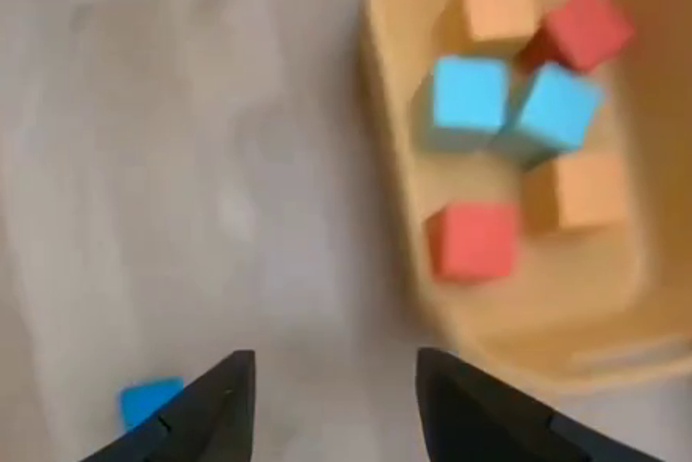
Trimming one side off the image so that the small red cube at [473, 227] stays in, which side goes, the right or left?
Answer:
left
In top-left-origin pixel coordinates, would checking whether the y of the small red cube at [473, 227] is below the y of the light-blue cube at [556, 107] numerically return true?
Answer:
no
